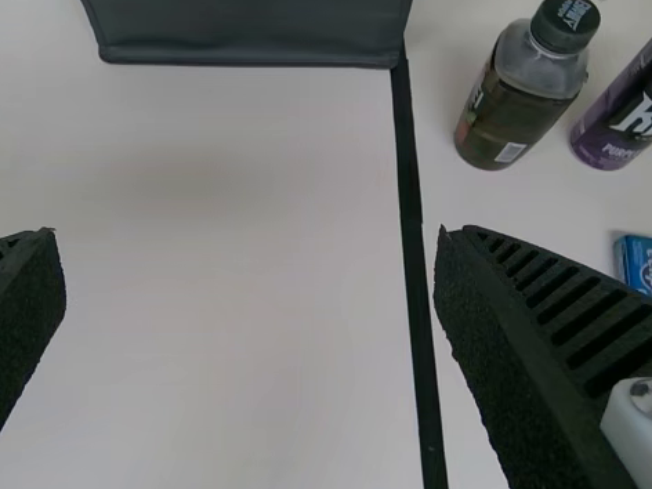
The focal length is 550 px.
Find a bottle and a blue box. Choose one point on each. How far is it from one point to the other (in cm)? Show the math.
Bottle: at (533, 73), depth: about 38.0 cm
Blue box: at (644, 260), depth: about 43.6 cm
Difference across the image: about 18.0 cm
Depth difference = 43.6 - 38.0 = 5.6 cm
Distance = sqrt(difference across the image^2 + depth difference^2) = sqrt(18.0^2 + 5.6^2) = 18.9 cm
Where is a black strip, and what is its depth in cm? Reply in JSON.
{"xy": [433, 457], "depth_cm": 39.3}
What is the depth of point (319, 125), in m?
0.51
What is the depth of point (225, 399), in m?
0.41
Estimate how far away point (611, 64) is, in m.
0.55
